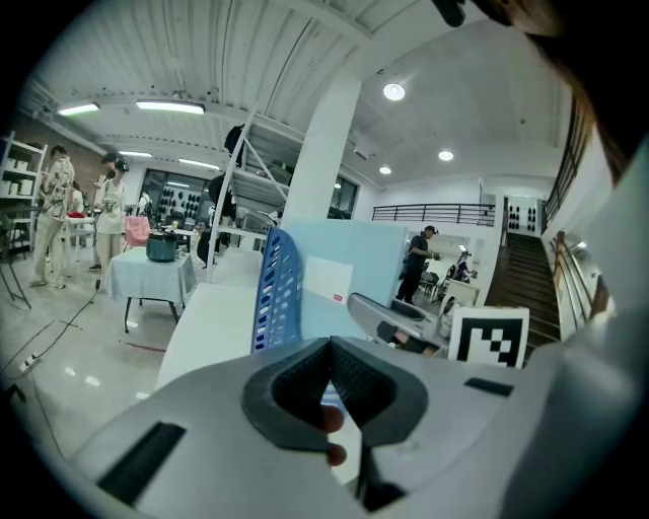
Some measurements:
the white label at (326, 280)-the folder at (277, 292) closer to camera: The white label.
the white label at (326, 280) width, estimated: 5 centimeters.
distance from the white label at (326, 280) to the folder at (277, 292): 11 centimeters.
